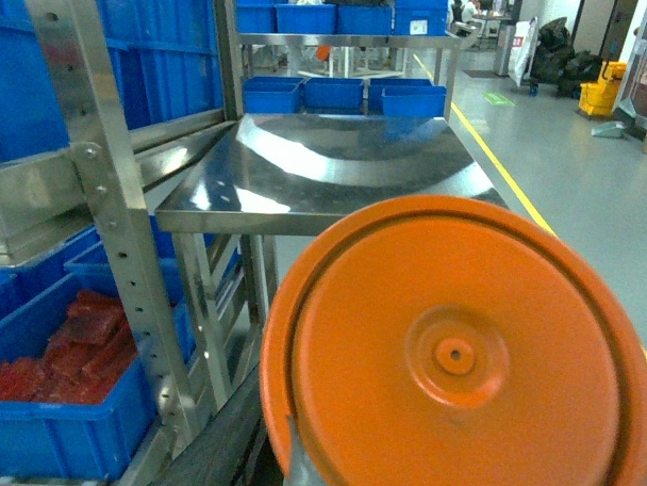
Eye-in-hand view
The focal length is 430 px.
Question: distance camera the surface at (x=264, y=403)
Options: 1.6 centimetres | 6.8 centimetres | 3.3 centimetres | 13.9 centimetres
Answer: 6.8 centimetres

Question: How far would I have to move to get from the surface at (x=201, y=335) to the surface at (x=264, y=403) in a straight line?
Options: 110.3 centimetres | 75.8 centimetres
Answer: 75.8 centimetres

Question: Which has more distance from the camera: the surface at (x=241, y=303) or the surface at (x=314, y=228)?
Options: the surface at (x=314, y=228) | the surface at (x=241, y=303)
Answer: the surface at (x=241, y=303)

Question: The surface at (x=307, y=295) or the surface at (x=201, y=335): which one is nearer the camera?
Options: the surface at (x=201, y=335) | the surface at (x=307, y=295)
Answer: the surface at (x=307, y=295)

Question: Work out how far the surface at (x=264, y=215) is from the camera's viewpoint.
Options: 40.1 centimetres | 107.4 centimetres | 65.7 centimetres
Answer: 65.7 centimetres

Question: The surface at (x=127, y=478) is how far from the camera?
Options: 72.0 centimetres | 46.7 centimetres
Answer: 72.0 centimetres

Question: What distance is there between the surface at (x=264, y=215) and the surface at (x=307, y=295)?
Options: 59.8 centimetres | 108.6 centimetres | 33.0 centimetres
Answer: 59.8 centimetres

